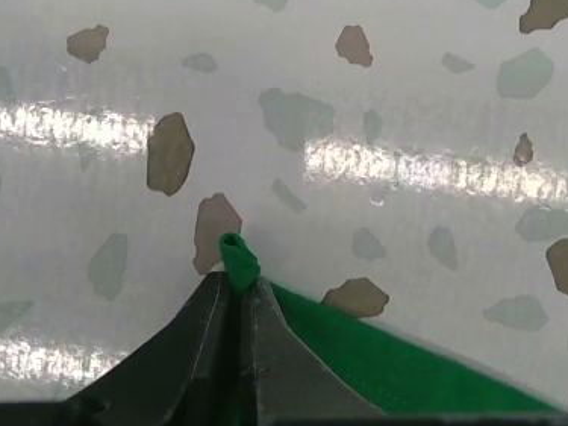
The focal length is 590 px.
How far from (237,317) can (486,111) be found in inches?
3.30

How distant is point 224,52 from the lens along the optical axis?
0.481ft

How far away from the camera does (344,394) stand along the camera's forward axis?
0.078m

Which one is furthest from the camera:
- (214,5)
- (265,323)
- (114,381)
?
(214,5)

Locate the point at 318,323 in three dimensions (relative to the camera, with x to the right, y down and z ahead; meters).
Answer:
(0.009, 0.028, 0.154)

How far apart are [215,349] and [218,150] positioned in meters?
0.065

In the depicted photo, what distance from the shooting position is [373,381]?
15.7 cm

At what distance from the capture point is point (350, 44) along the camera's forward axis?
0.486ft

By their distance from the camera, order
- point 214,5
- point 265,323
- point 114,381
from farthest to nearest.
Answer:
point 214,5
point 265,323
point 114,381

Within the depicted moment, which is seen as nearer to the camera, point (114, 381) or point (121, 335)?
point (114, 381)

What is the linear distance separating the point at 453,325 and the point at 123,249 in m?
0.089

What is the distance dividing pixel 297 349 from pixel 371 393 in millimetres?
69

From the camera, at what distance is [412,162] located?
0.152 m

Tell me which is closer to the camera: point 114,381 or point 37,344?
point 114,381

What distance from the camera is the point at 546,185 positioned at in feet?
0.509

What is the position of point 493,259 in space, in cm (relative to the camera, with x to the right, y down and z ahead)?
(5.5, 1.2, 15.7)

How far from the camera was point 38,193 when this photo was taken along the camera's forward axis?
0.487 feet

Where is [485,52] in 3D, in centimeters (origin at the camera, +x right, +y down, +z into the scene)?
(5.1, -4.1, 15.0)

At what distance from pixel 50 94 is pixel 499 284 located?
12.6 cm

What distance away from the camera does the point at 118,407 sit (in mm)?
71

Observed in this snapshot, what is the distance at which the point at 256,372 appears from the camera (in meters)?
0.086

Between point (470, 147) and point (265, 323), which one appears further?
point (470, 147)

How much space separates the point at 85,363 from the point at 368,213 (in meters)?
0.084
